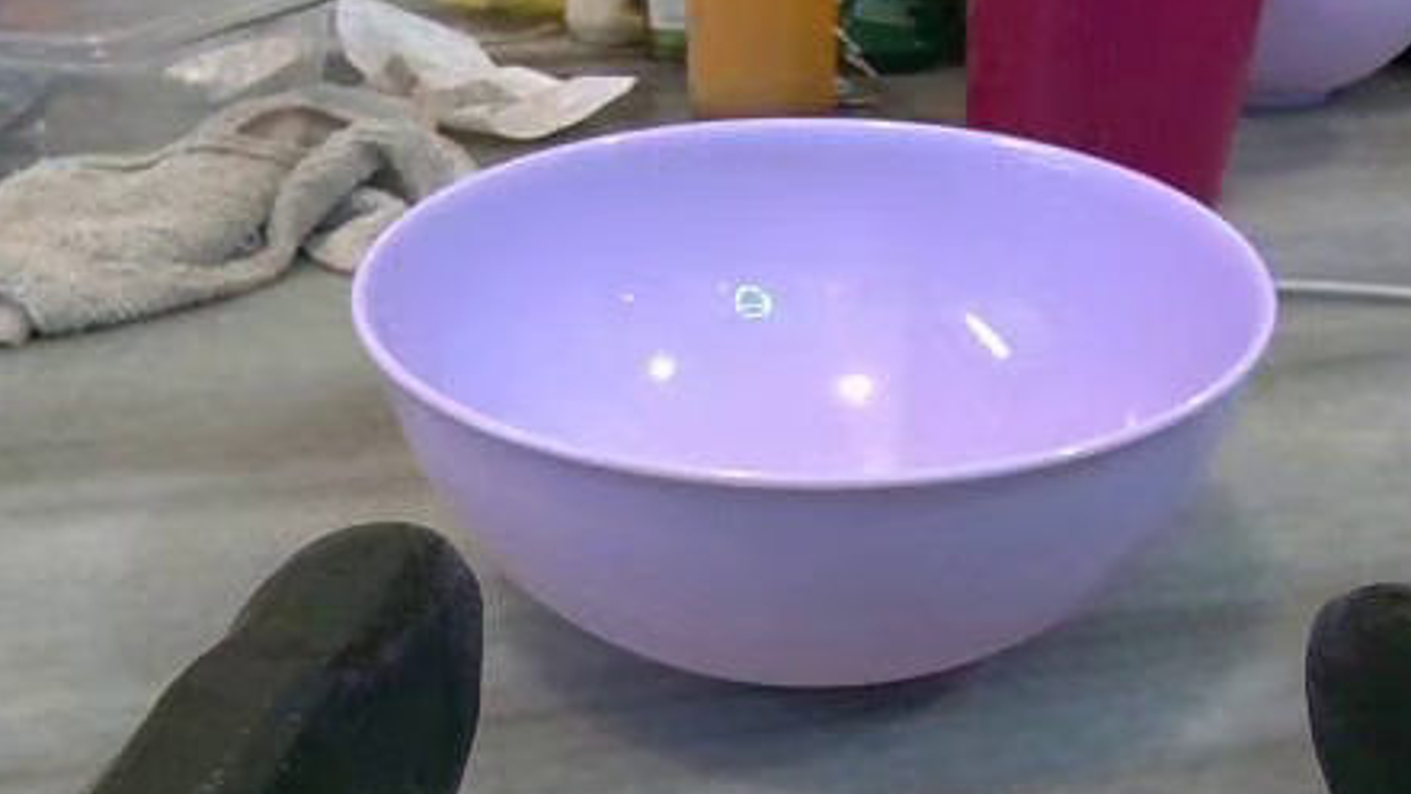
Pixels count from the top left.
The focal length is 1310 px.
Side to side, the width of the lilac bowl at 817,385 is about 10.5 centimeters.
